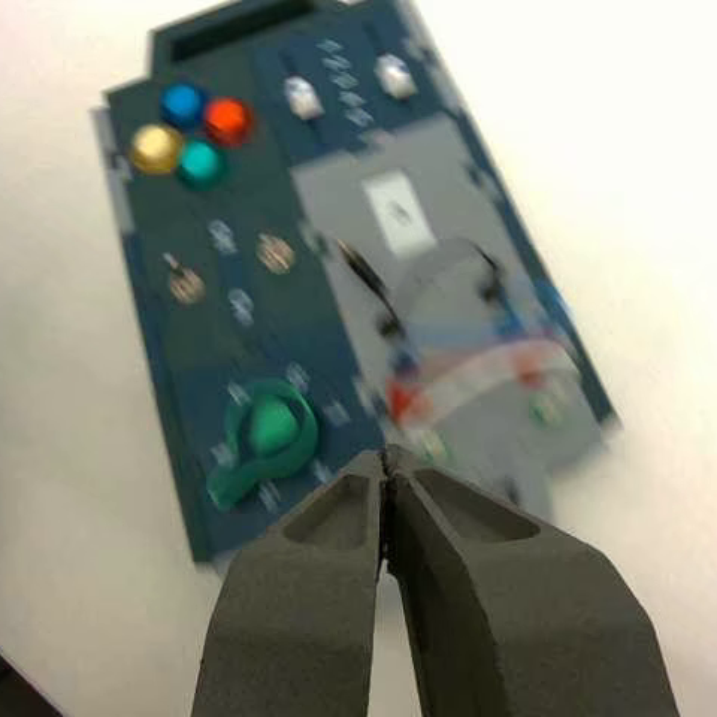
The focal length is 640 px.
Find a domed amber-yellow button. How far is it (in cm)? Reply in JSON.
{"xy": [156, 147], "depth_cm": 38.7}
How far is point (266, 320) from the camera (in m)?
0.349
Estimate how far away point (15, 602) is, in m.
0.402
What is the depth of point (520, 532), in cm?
9.3
